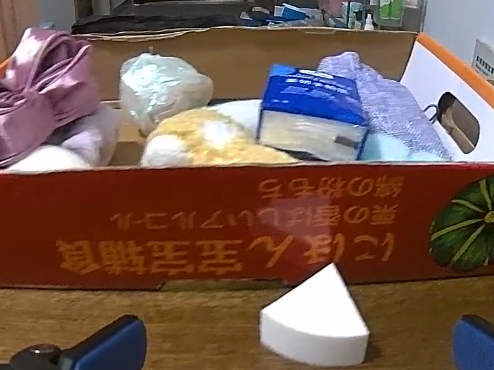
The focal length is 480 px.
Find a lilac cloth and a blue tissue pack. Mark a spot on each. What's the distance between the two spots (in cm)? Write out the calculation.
Lilac cloth: at (391, 109), depth ≈ 30.9 cm
Blue tissue pack: at (312, 115), depth ≈ 23.1 cm
Gap in the image plane ≈ 5.7 cm
Depth gap = 30.9 - 23.1 = 7.8 cm
Straight-line distance = √(gap in the image plane² + depth gap²) = √(5.7² + 7.8²) = 9.7 cm
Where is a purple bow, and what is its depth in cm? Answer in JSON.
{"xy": [29, 100], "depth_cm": 20.3}
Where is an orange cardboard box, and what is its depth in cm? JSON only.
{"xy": [118, 225], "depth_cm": 19.3}
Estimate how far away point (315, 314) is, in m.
0.189
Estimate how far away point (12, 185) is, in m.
0.174
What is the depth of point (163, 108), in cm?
32.0
